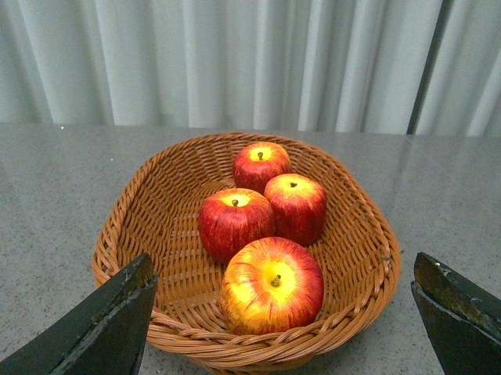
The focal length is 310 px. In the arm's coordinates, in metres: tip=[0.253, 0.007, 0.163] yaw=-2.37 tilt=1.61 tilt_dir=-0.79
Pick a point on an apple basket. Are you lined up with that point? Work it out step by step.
Apple basket: pixel (368, 226)
Where the gripper would land if lowered vertically: below the image
Offset right in the image: about 0.098 m
Offset up in the image: about 0.149 m
Image right, in the arm's axes = (cos(yaw), sin(yaw)) = (cos(-2.37), sin(-2.37)) = (-0.717, -0.697)
Image up, in the arm's axes = (-sin(yaw), cos(yaw)) = (0.697, -0.717)
Move = offset right * image right + offset up * image up = 0.098 * (-0.717, -0.697) + 0.149 * (0.697, -0.717) = (0.034, -0.175) m
New position = tip + move = (0.253, 0.007) + (0.034, -0.175) = (0.287, -0.168) m
Length of the move = sqrt(0.034^2 + (-0.175)^2) = 0.178 m
Lined up (within 0.02 m)? 0.178 >= 0.02, so no
